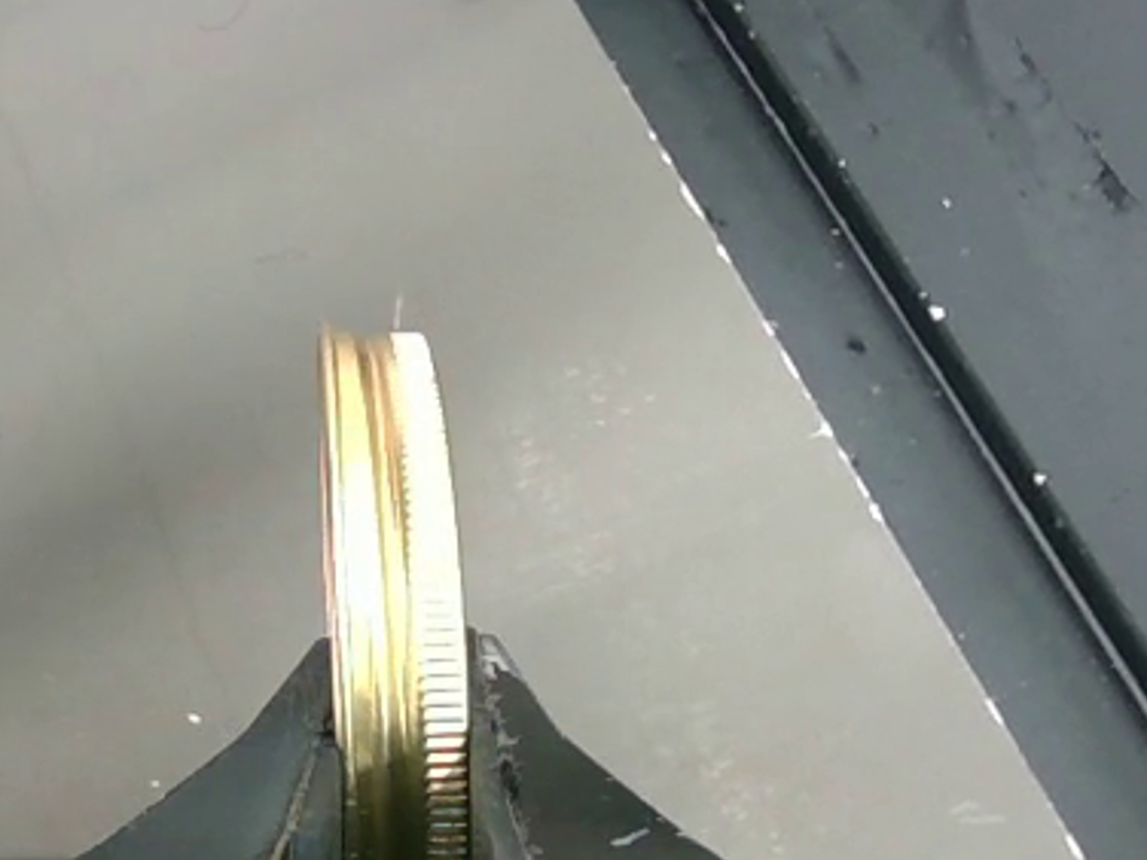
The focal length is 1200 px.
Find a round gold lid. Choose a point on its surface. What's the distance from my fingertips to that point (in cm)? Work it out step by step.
Where the fingertips would meet: pixel (407, 668), depth: about 14.9 cm
Round gold lid: pixel (401, 574), depth: about 10.8 cm
Ahead = object depth - fingertip depth = 10.8 - 14.9 = -4.1 cm
Right of the fingertips: about -0.1 cm
Down from the fingertips: about -1.4 cm
Distance = sqrt(ahead^2 + right^2 + down^2) = sqrt((-4.1)^2 + (-0.1)^2 + (-1.4)^2) = 4.3 cm
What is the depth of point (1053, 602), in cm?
31.2
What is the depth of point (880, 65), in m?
0.344
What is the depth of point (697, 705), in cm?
31.5
